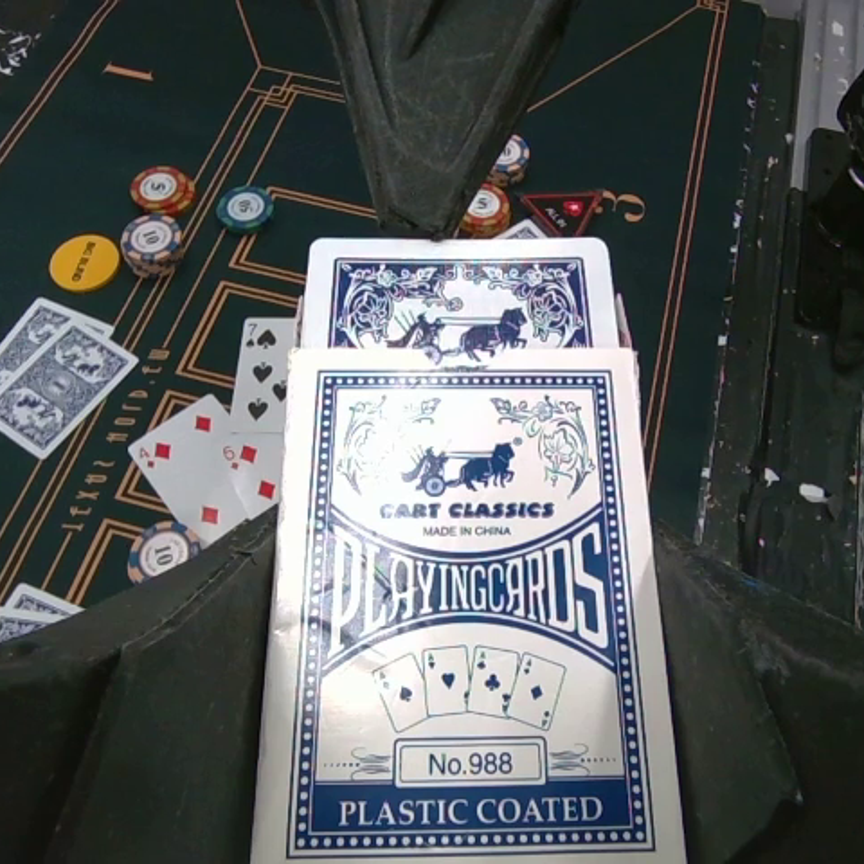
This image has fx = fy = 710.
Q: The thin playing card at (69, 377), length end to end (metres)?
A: 0.086 m.
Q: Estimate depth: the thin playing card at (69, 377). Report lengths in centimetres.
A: 46.6 cm.
